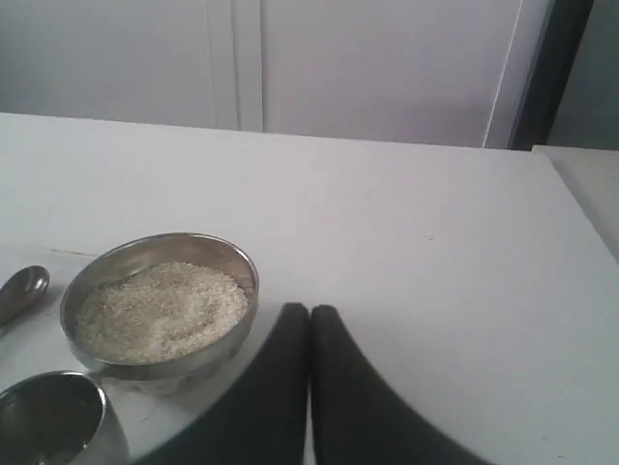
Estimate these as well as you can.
Locate the rice with one point. If it isn't there, say not visible. [160, 310]
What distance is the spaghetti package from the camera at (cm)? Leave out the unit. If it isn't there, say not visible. not visible
Tell me the distance between the camera and the spot at [547, 418]. (Unit: cm) Leave out the unit. 35.3
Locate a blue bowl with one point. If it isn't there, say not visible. not visible
what depth is the bowl seen at [194, 360] at
(Unit: cm) Leave out the unit. If it isn't there, say not visible. 31.4
